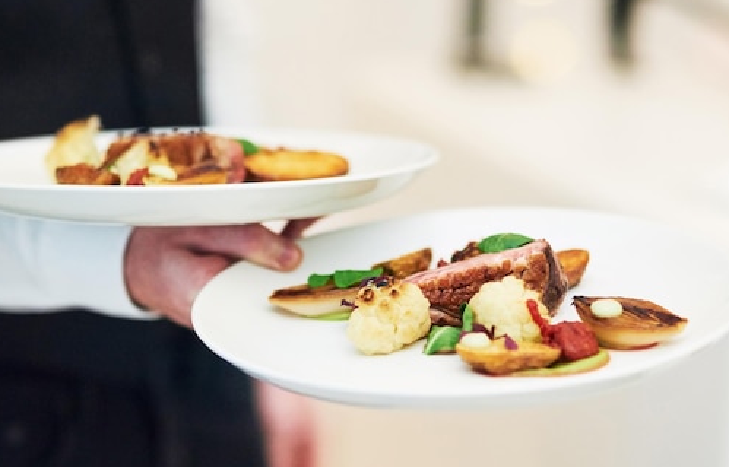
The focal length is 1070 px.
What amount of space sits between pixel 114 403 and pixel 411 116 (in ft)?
2.44

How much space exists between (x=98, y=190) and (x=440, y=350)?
0.63 ft

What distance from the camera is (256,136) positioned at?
31.5 inches

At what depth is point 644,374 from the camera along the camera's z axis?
477mm

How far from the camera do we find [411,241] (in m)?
0.70

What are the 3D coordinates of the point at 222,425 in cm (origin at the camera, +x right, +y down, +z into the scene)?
(-16, 21, 118)

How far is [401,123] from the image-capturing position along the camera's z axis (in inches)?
66.1

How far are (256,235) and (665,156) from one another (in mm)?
895

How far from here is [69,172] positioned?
2.07 ft

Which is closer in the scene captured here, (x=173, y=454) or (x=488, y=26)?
(x=173, y=454)

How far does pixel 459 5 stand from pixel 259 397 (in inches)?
41.2

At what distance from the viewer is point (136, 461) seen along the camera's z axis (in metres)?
1.09

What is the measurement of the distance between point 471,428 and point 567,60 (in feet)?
2.53

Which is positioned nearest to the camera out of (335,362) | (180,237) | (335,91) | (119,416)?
(335,362)

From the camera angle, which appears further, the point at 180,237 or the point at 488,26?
the point at 488,26

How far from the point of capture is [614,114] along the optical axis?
1.60 m

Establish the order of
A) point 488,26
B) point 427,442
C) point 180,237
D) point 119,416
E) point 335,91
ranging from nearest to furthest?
point 180,237 → point 119,416 → point 427,442 → point 488,26 → point 335,91

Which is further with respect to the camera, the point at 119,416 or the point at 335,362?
the point at 119,416

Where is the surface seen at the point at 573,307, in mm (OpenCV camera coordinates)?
(117, 41, 603)

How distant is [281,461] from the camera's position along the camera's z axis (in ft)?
4.03

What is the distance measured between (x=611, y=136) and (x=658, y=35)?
0.34 metres

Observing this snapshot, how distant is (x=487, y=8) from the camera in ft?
6.00

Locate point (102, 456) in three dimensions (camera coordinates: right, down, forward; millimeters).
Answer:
(-264, 225, 1067)
